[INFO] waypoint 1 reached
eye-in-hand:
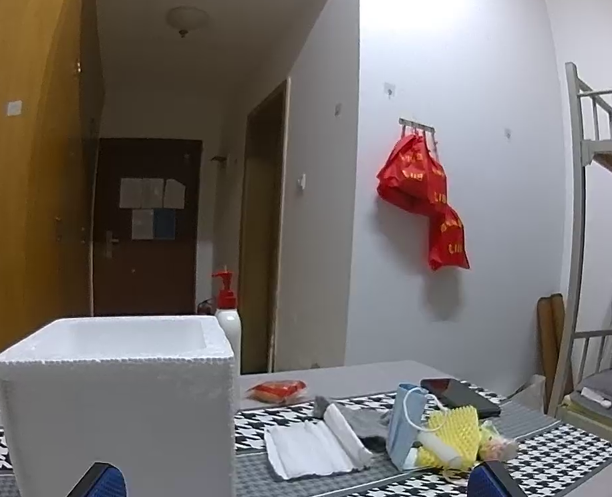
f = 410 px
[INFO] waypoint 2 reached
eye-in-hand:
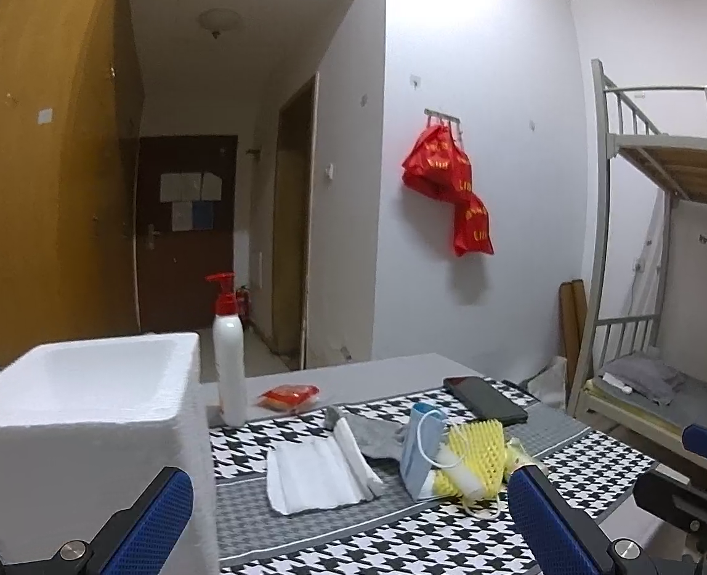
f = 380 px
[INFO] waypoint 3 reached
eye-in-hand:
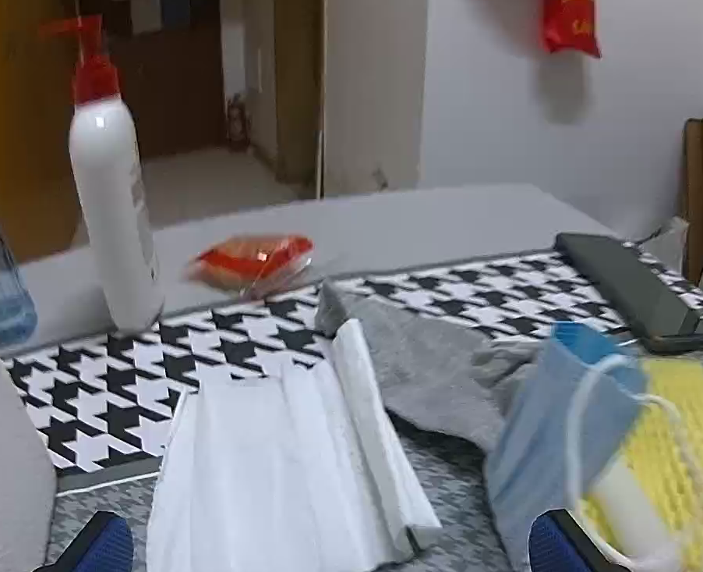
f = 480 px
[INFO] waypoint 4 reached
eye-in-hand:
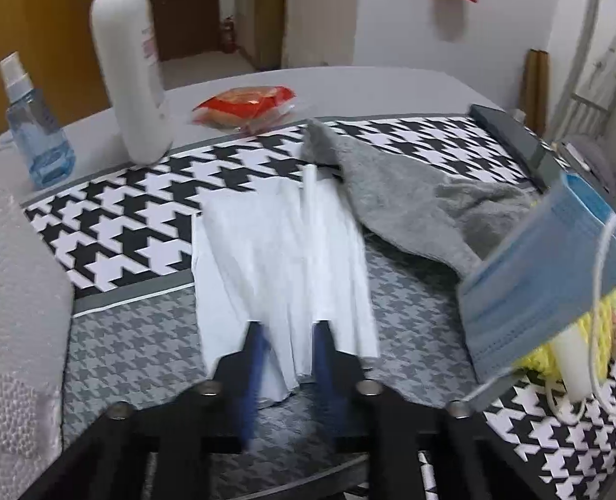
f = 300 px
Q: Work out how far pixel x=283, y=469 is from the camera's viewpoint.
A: Its depth is about 0.3 ft.
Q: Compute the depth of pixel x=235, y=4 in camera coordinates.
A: Approximately 7.9 ft.
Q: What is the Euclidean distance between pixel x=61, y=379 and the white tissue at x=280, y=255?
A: Straight line: 0.4 ft.
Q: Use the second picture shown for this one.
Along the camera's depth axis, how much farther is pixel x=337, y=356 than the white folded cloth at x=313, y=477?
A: 5.3 ft, approximately.
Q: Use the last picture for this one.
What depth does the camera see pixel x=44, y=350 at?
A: Approximately 0.3 ft.
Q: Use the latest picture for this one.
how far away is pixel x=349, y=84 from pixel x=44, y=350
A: About 1.2 ft.
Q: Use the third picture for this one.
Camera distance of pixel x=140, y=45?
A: About 10.0 ft from the camera.
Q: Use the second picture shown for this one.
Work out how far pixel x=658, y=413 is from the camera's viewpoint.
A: Roughly 3.4 ft from the viewpoint.
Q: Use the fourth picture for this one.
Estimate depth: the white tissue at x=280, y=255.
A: Looks like 0.5 ft.
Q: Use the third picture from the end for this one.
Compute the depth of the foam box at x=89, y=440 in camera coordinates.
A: About 0.5 ft.
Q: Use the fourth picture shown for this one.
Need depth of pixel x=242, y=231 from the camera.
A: Depth: 0.5 ft.
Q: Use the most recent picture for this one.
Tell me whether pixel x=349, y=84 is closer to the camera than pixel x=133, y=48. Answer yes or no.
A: no
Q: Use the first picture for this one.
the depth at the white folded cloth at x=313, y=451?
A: Depth: 1.4 ft.
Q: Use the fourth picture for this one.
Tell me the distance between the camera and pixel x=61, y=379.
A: It's about 0.3 ft away.
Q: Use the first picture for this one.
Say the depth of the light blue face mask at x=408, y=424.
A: 1.3 ft.
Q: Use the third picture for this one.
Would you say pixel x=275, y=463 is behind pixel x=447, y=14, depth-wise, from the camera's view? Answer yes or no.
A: no
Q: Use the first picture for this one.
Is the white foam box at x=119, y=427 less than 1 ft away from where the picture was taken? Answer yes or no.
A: yes
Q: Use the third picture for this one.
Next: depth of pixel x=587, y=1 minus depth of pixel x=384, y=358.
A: Looks like 2.9 ft.
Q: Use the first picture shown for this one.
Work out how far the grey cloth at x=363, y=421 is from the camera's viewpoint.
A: 1.7 ft, roughly.
